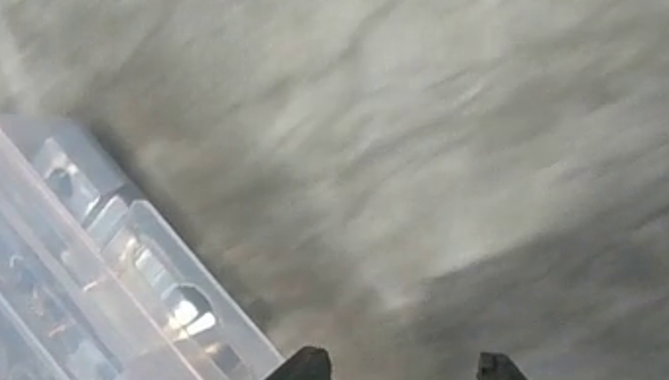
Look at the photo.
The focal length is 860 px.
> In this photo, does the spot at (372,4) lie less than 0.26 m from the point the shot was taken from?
Yes
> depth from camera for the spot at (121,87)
Around 0.196 m
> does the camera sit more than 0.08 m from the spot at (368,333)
Yes
